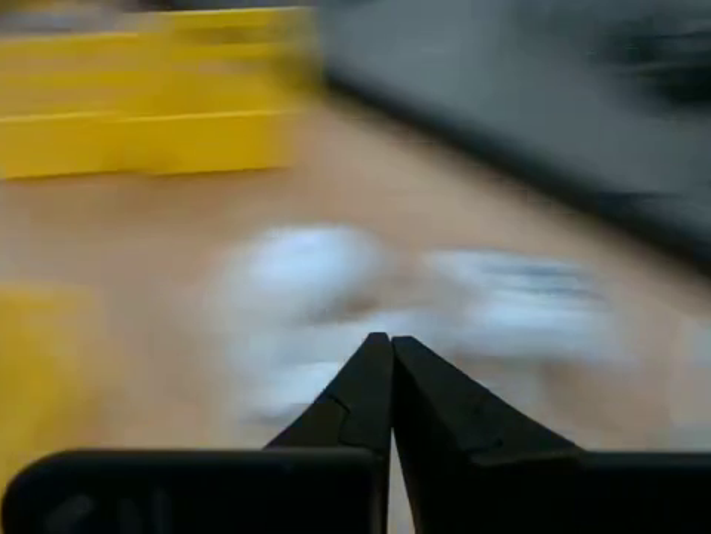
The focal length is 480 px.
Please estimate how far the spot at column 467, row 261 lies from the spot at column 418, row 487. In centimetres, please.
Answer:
23.6 centimetres
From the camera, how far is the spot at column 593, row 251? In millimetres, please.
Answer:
314 millimetres
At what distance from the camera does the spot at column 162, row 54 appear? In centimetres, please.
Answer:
39.8 centimetres
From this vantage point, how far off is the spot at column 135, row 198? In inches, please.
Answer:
13.2 inches
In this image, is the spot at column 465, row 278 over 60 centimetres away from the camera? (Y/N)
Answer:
N
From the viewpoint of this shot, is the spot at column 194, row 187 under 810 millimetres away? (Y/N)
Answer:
Y
